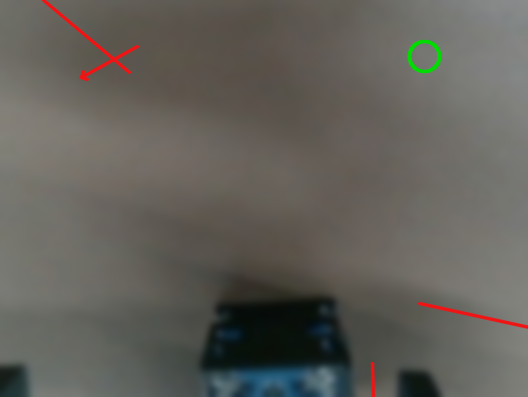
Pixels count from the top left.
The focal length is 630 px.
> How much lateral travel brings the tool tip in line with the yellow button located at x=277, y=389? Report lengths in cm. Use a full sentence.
The lateral offset of the yellow button located at x=277, y=389 from the gripper fingertips is 1.5 cm to the right.
